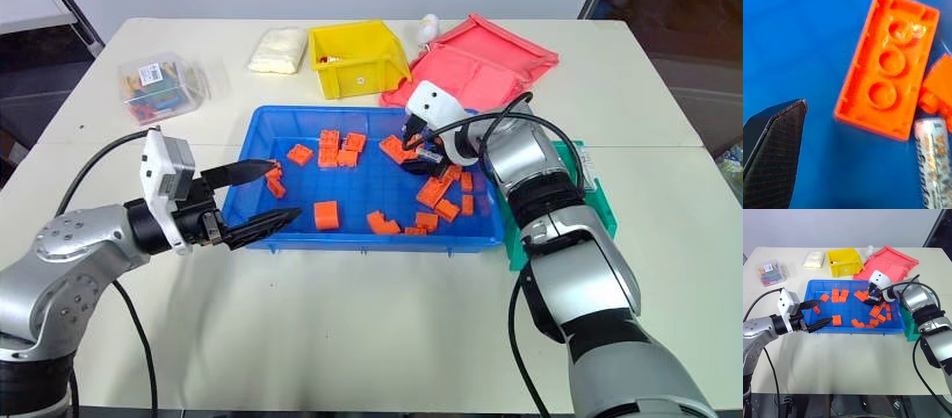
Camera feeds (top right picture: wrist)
Say the depth of the surface at (811, 81).
~0.13 m

Say the depth of the long orange block at (886, 65).
~0.12 m

depth of the surface at (920, 27)
~0.13 m

How far away from the viewer does the surface at (796, 143) sit?
~0.09 m

distance from the surface at (811, 81) to the surface at (920, 54)?
~0.05 m

Tell me how far into the scene the surface at (920, 54) sits, measured from the camera.
~0.13 m

